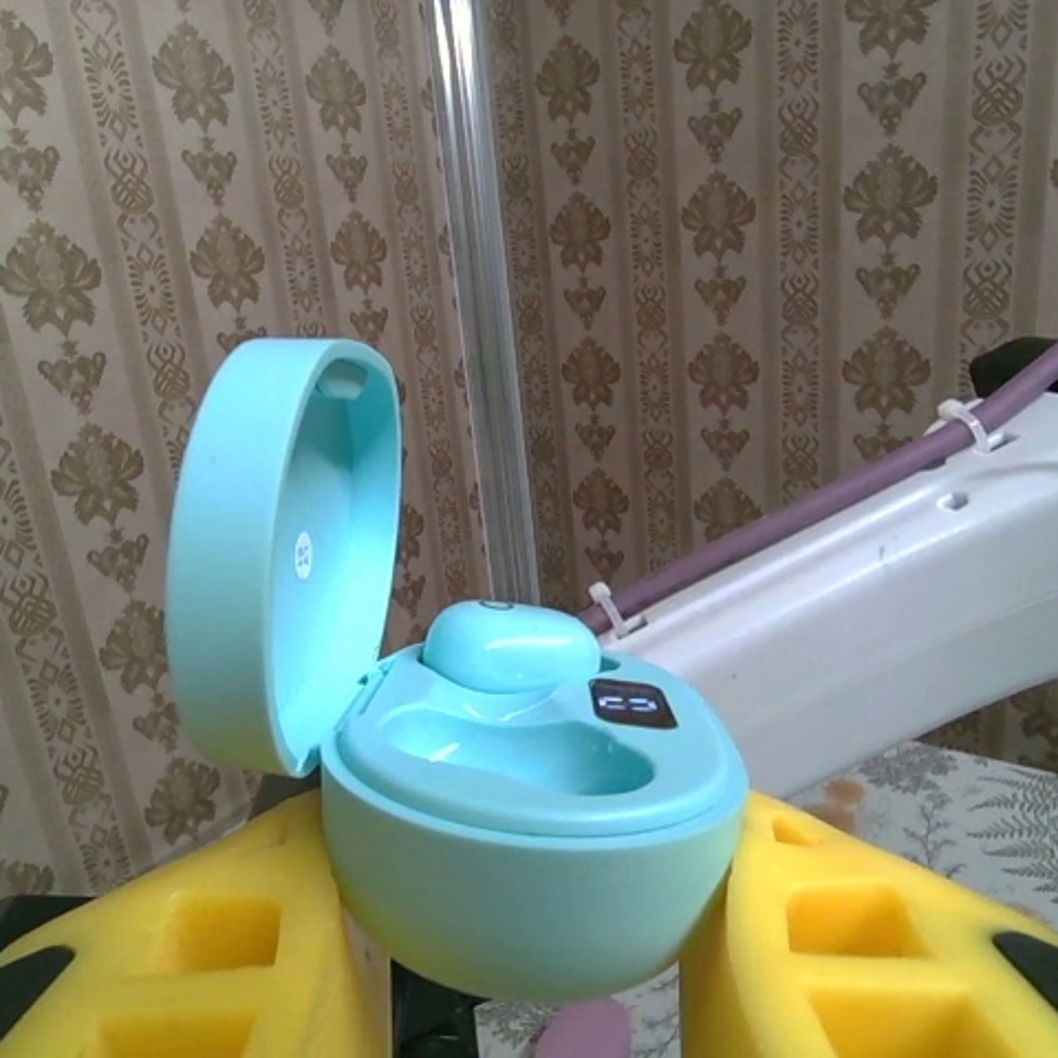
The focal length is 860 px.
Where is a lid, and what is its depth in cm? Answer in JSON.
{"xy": [270, 684], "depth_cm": 6.4}
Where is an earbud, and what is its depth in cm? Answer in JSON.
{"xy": [499, 649], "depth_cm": 9.5}
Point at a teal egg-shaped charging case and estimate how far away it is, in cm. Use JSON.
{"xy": [534, 794], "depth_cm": 6.7}
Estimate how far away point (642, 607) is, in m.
0.215
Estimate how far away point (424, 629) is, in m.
0.907
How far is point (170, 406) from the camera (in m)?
0.653
